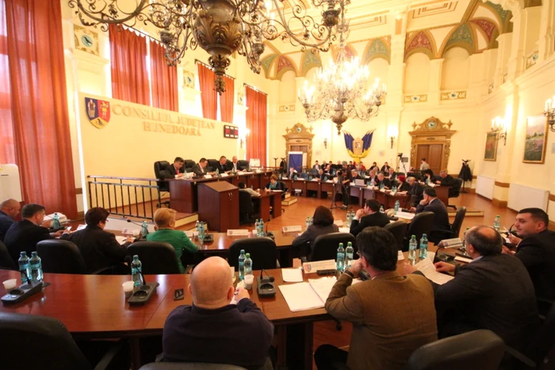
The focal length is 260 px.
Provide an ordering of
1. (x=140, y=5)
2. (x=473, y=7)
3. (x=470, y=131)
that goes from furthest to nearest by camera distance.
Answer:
1. (x=470, y=131)
2. (x=473, y=7)
3. (x=140, y=5)

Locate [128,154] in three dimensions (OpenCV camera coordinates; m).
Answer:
(-4.01, -0.81, 6.93)

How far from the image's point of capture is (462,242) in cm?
295

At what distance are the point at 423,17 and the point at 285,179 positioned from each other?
29.8ft

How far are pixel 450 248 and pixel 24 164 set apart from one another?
7019mm

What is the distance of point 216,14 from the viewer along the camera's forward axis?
6.03 feet

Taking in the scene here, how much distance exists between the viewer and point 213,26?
72.9 inches

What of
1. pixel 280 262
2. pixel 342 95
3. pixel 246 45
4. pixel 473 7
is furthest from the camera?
pixel 473 7

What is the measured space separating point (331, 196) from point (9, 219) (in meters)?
8.69

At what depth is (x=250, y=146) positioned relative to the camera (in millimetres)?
13461

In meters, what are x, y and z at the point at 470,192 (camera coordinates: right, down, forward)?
(8.60, 0.32, 11.51)

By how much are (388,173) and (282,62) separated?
8.87 meters

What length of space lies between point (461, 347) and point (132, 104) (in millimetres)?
7998

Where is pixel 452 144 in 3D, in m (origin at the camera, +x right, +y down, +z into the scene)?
(8.18, -1.89, 12.09)

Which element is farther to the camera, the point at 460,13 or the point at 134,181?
the point at 460,13

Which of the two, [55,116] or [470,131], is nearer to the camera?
[55,116]

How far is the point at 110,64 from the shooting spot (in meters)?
6.49

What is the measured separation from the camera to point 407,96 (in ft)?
41.1

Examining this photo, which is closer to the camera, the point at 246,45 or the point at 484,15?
the point at 246,45

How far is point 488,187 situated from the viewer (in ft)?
31.3

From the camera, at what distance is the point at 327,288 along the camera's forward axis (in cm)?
187

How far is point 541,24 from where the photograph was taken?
22.0 feet

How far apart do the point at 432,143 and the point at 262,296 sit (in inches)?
519
